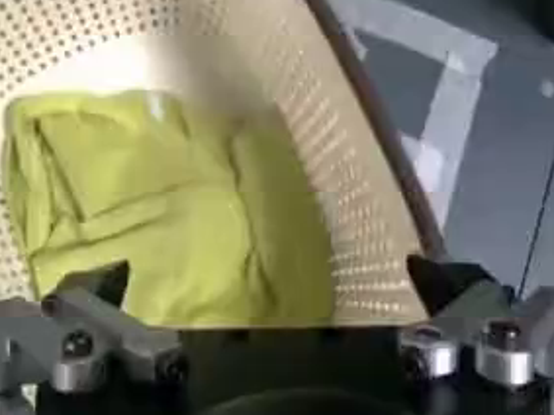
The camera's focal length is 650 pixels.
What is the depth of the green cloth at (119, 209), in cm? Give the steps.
Actual size ≈ 27.1 cm
Edges: (10, 209), (318, 209)
Apparent size = 318 - 10 = 308 px
Distance = focal length · actual size / apparent size = 650 · 27.1 / 308 = 57.2 cm
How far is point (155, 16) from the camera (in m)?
0.60
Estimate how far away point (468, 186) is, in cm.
62.0
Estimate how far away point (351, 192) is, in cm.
46.7
